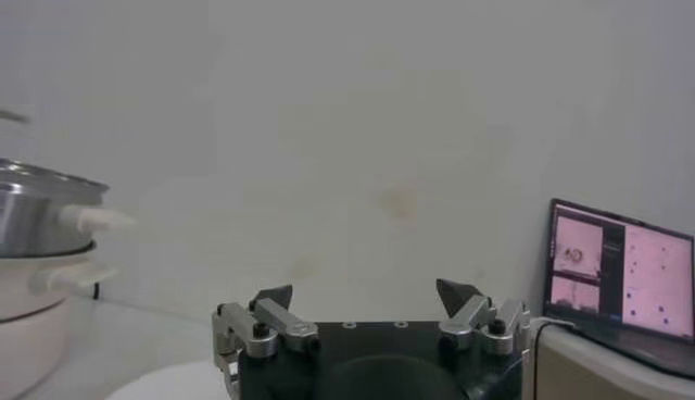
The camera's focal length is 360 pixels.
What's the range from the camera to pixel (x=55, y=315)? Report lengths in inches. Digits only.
14.8
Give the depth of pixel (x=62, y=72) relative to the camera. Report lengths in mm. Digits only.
678
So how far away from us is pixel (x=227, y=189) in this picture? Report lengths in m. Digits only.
0.698
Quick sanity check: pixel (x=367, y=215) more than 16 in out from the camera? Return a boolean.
true
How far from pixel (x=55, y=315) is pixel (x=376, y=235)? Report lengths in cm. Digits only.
50.9
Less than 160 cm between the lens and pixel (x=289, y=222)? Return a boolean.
true
